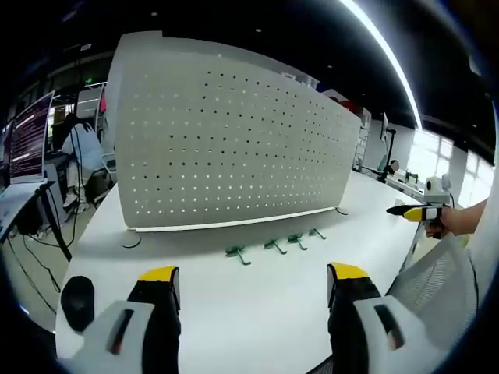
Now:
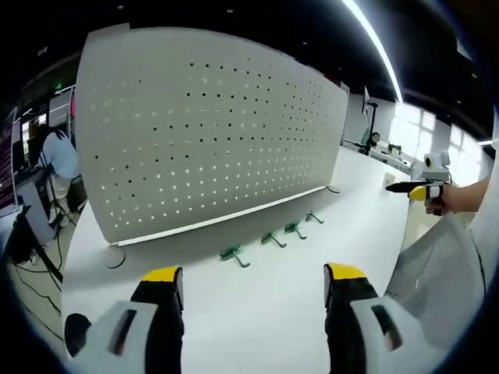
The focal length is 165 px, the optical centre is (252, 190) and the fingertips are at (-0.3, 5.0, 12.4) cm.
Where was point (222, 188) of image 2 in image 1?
[236, 195]
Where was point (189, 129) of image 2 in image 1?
[212, 141]
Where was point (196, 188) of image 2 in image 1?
[214, 192]
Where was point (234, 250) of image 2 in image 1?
[239, 249]
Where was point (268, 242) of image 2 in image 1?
[271, 248]
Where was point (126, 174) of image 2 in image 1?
[155, 170]
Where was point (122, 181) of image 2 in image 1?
[150, 175]
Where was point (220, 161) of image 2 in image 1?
[236, 172]
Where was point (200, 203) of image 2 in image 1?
[215, 206]
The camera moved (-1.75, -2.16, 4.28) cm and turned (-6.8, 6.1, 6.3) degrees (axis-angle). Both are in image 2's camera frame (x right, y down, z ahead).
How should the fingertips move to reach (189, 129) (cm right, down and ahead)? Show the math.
Same point in image 1: (212, 141)
Lens distortion: small
Corrected for the turn = (212, 141) rotated by (6.8, -6.1, -6.3) degrees = (184, 123)
Parallax in y = 123 - 129 = -6 px, too small to triangulate
Depth by eye ≈ 23.8 cm
Right of the camera ≈ -10.1 cm
Down from the camera ≈ -9.8 cm
From the fingertips = (right, down, depth) - fingertips = (-10.1, -9.8, 23.8) - (-0.3, 5.0, 12.4) = (-9.8, -14.8, 11.4) cm
Between the fingers? no
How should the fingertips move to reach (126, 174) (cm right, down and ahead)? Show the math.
Same point in image 1: (155, 170)
Lens distortion: too large to triangulate
Depth by eye ≈ 20.5 cm
Right of the camera ≈ -19.9 cm
Down from the camera ≈ -2.5 cm
From the fingertips = (right, down, depth) - fingertips = (-19.9, -2.5, 20.5) - (-0.3, 5.0, 12.4) = (-19.6, -7.5, 8.1) cm
Between the fingers? no
